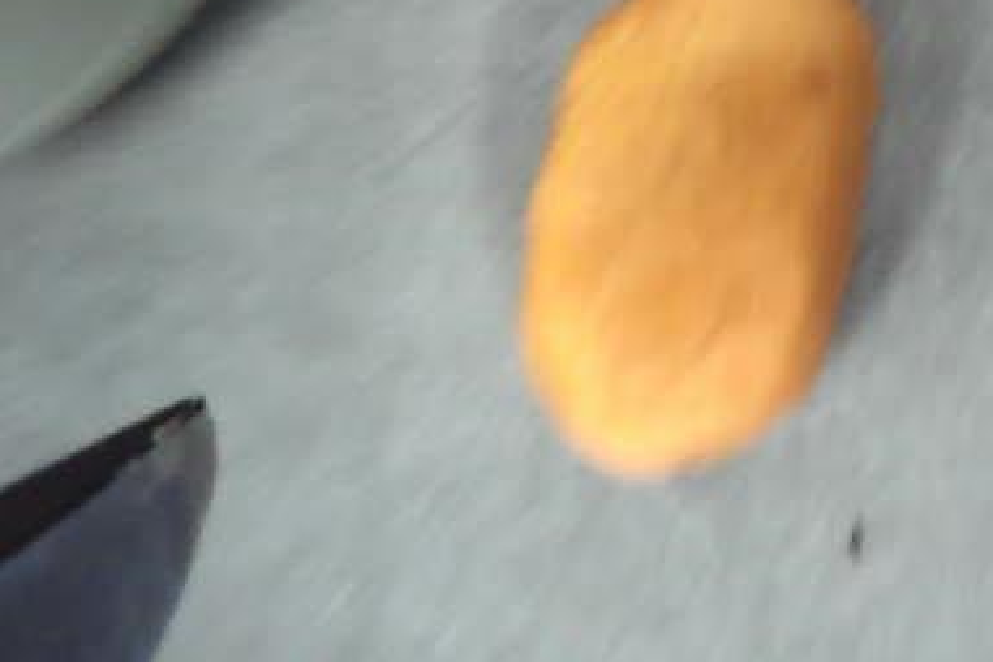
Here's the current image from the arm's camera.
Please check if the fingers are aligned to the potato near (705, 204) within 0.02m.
Yes
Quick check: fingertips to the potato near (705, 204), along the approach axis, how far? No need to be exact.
Roughly 7cm
